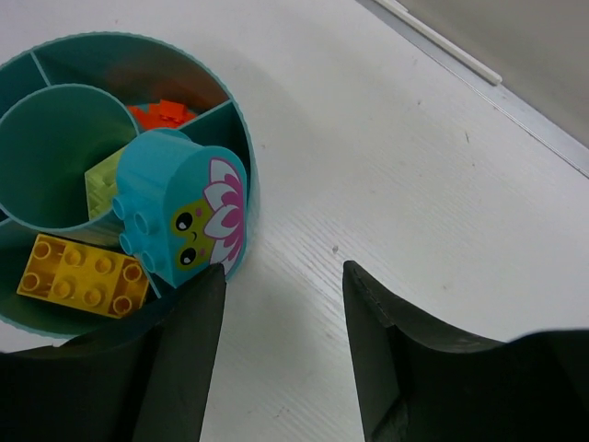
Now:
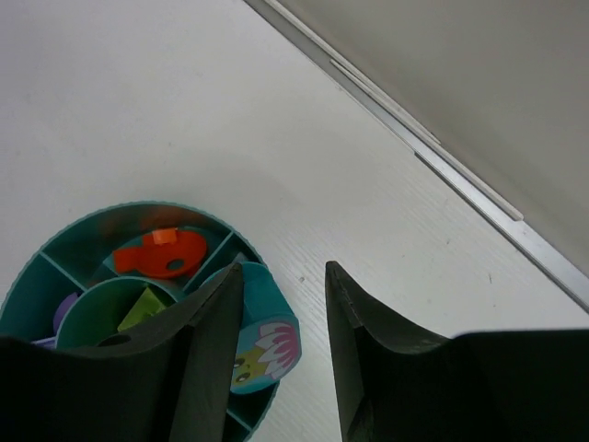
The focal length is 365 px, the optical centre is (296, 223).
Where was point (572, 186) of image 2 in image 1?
[549, 16]
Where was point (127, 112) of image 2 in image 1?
out of view
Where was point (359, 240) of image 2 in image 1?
[323, 106]
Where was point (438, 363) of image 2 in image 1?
on the gripper
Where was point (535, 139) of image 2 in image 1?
out of view
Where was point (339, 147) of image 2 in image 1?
[297, 14]
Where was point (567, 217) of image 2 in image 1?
[547, 66]
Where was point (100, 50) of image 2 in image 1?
out of view
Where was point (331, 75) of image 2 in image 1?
out of view
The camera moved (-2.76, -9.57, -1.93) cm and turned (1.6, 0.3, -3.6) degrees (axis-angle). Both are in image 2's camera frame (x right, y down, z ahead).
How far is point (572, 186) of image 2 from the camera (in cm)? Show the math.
In image 1: (549, 16)
Lens distortion: small
Corrected for the turn = (549, 16) rotated by (-1.6, -0.3, 3.6) degrees = (554, 46)
Disparity in y = 46 - 186 = -140 px
Pixels from centre = 46 - 223 = -177 px
Depth = (focal length * move down - pixels from centre * move ahead) / disparity = (365 * (-9.57) - (-177) * (-1.93)) / (-140) = (-3493.05 - 341.61) / (-140) = -3834.66 / (-140) = 27.4 cm
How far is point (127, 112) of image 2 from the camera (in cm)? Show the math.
In image 1: out of view, so can't triangulate
Estimated depth: about 31.0 cm
